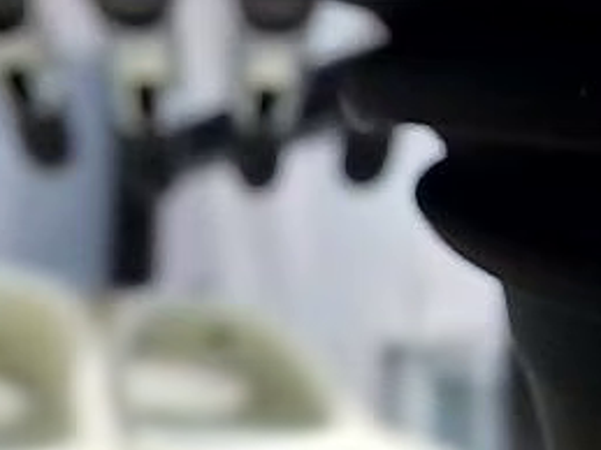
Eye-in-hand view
The camera's distance to the spot at <10, 411> is greater than its distance to the spot at <562, 400> by 4.2 inches.
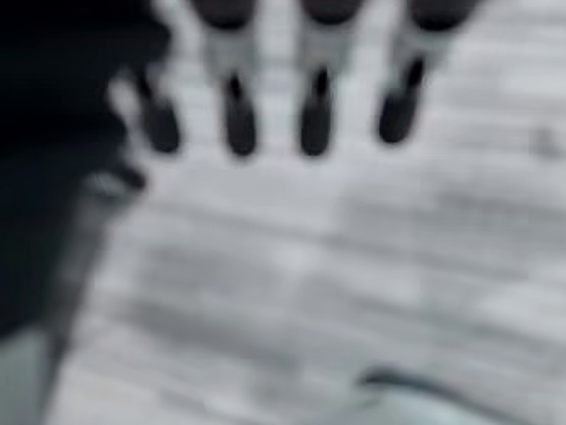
The camera's distance to the spot at <199, 178> is greater than its distance to the spot at <516, 158> by 4.7 inches.
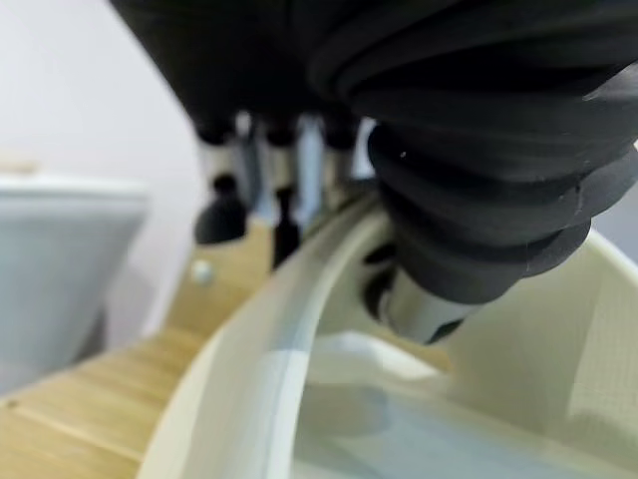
The camera's distance to the spot at <292, 214> is greater than its distance to the spot at <465, 263> by 1.8 inches.
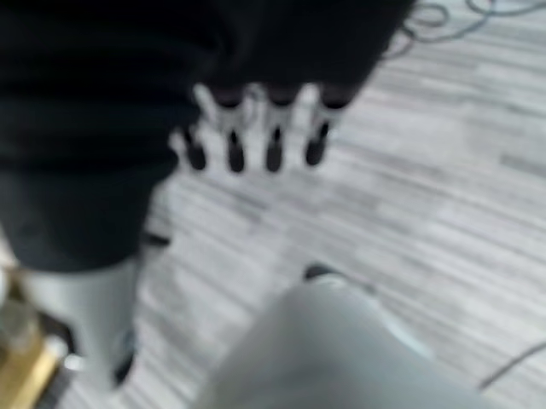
The camera's distance to the spot at <176, 197> is greater than its distance to the spot at <358, 216> by 6.7 inches.
